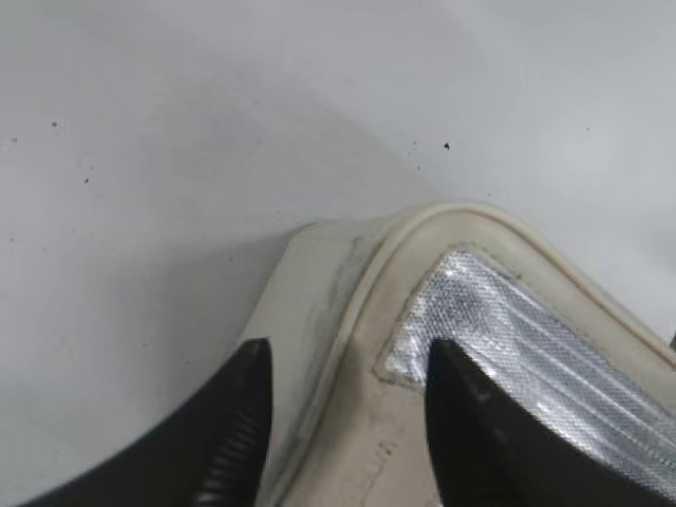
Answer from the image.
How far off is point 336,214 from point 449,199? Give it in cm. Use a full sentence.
distance from point 449,199 to point 336,214 is roughly 6.7 cm
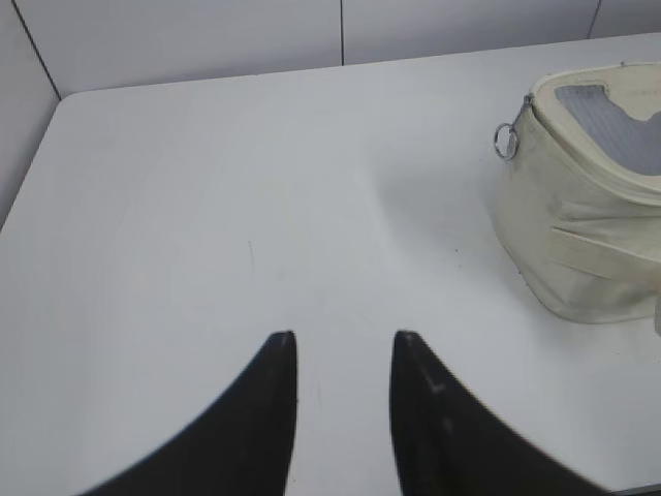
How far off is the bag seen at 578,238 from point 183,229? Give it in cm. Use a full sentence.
distance from point 183,229 to the bag seen at 578,238 is roughly 34.9 cm
